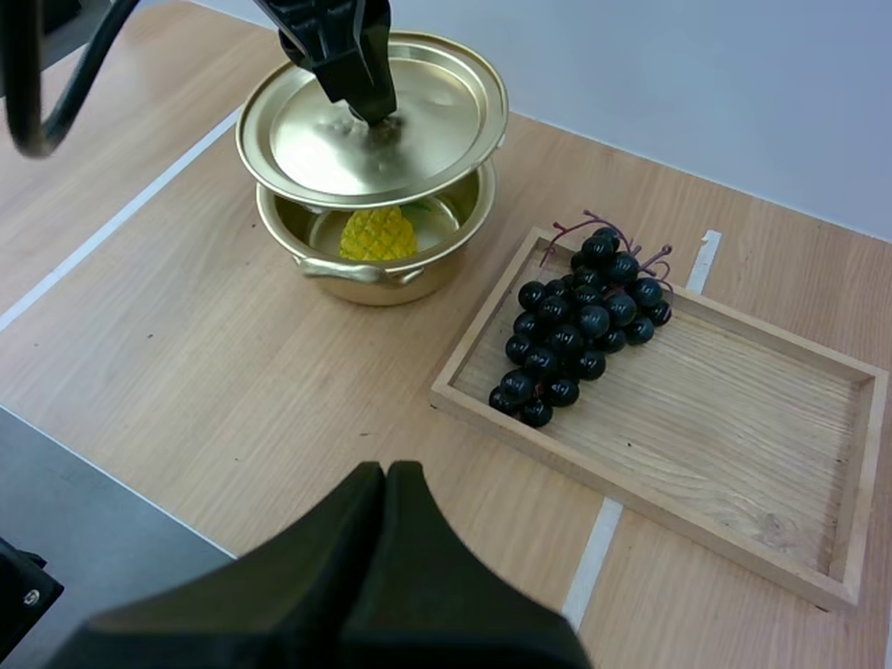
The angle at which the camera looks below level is 59 degrees.
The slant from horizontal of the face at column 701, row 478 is 0 degrees.
